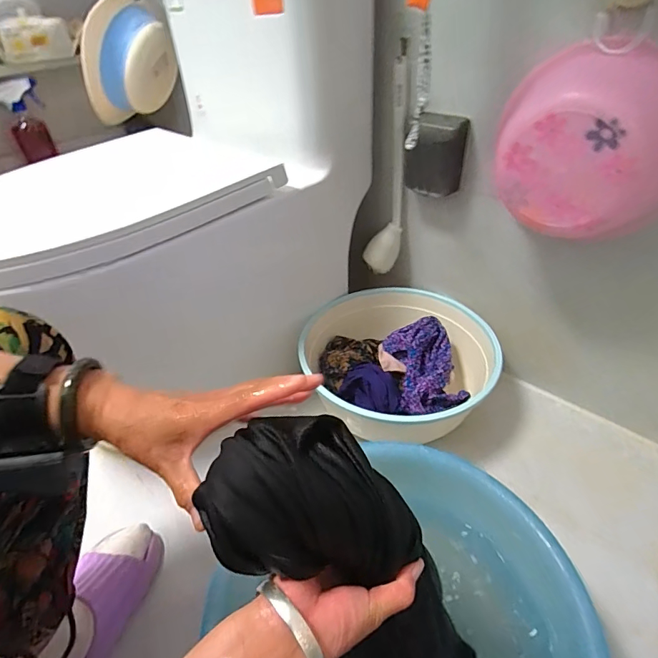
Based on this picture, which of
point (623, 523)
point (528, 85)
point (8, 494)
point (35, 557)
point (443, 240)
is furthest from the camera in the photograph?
point (443, 240)

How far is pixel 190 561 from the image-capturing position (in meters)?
0.633

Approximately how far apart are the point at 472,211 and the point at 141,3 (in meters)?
0.805

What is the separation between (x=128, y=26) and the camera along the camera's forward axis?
885 millimetres

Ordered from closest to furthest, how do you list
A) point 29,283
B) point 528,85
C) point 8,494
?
point 8,494
point 29,283
point 528,85

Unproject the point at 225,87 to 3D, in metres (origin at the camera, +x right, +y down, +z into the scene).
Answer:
(-0.202, -0.473, 0.824)

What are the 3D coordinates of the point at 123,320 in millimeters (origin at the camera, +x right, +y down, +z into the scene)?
(-285, -11, 582)

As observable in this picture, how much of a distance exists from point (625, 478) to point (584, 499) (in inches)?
3.39

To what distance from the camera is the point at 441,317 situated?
87.5 cm

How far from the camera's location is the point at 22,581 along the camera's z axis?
399mm

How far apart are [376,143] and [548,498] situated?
0.689 metres

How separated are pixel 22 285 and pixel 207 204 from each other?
24.3 cm

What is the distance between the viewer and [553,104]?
0.484 meters

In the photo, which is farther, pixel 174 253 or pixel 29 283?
pixel 174 253

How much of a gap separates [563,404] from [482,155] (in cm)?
49.2

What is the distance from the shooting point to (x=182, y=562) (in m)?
0.632

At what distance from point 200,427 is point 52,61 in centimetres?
107.2

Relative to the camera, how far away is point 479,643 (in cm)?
47.6

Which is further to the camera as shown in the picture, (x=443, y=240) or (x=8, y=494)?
(x=443, y=240)

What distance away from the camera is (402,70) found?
0.687m

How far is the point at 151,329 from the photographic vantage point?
612 millimetres

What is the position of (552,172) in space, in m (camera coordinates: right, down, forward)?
(0.275, -0.193, 0.519)
